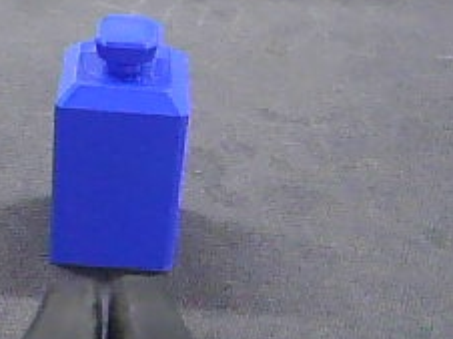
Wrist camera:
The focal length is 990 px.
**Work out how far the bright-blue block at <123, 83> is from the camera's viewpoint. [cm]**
34.3 cm.

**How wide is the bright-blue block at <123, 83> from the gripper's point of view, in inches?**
1.8 in.

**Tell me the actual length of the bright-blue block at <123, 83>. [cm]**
9.4 cm.

